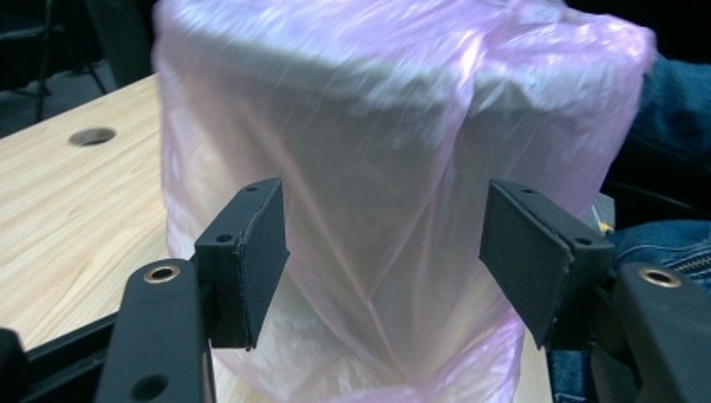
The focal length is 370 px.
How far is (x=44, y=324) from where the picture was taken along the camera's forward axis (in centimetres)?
24.4

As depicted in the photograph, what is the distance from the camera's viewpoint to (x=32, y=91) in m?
1.958

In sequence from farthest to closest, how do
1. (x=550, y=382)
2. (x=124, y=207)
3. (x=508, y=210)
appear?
1. (x=124, y=207)
2. (x=550, y=382)
3. (x=508, y=210)

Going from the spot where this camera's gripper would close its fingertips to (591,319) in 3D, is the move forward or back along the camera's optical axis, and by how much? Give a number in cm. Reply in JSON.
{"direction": "back", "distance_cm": 4.0}

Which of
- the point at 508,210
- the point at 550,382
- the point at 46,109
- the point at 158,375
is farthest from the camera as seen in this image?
the point at 46,109

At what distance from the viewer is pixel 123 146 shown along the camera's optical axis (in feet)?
1.417

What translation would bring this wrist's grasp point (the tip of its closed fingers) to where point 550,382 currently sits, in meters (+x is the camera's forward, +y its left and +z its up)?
(0.150, -0.131, -0.128)

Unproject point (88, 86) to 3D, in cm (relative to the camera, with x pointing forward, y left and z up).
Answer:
(211.1, 156.6, 67.5)

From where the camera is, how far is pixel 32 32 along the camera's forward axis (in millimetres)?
1511

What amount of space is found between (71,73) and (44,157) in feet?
7.725

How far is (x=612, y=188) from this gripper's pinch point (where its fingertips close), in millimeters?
506

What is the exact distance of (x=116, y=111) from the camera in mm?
503

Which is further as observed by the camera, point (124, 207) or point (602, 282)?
point (124, 207)

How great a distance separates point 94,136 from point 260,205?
0.469m

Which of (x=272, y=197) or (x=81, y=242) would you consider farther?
(x=81, y=242)

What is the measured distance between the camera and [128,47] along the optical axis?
1.323 meters

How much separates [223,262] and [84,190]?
1.248ft

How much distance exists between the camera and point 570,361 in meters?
0.271

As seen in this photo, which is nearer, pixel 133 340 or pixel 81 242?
pixel 133 340

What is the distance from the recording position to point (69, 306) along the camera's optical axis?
0.844ft

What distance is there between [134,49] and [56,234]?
1.304m

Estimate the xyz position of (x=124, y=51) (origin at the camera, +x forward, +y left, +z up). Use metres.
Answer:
(1.323, 0.845, 0.552)

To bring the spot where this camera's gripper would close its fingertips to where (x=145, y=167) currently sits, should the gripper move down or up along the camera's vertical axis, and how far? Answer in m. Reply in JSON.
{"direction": "up", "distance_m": 0.041}

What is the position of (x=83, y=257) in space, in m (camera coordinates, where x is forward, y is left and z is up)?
(0.293, 0.221, -0.045)

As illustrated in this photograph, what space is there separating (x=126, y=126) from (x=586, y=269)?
1.771 feet

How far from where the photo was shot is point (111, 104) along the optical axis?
51.7cm

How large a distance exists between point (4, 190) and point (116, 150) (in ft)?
0.351
